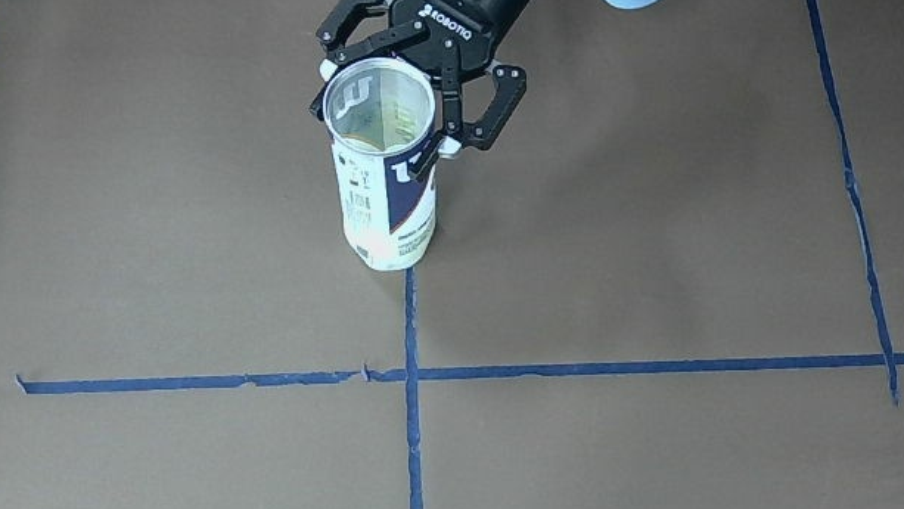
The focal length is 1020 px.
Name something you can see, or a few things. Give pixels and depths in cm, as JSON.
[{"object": "clear tennis ball can", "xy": [379, 111], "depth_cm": 76.0}]
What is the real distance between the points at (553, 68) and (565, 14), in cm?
6.2
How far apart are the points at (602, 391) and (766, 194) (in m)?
0.245
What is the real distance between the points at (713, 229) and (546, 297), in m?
0.164
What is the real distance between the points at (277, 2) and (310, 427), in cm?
41.7
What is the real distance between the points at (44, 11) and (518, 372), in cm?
56.5
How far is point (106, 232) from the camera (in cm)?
87.5
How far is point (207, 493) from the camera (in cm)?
78.8
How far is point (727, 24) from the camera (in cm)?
99.7
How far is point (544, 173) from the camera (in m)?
0.920
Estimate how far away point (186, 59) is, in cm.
95.0
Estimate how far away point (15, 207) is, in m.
0.880
